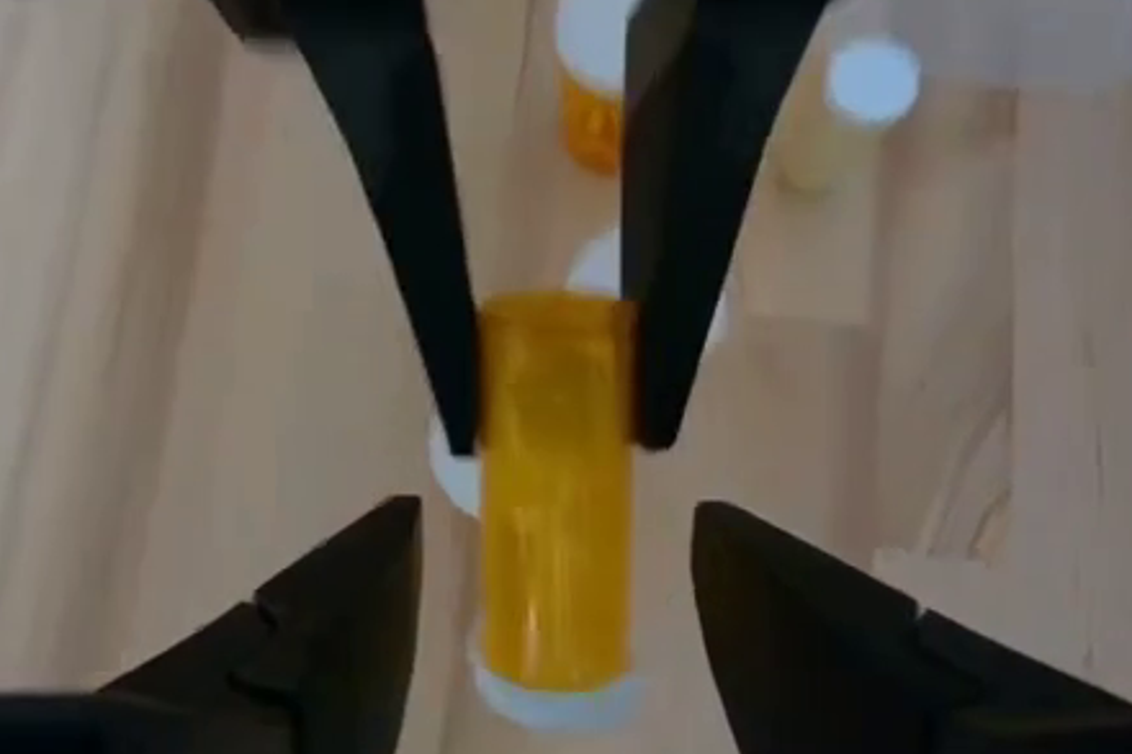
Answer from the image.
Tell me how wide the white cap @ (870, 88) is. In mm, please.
28
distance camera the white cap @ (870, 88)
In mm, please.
247
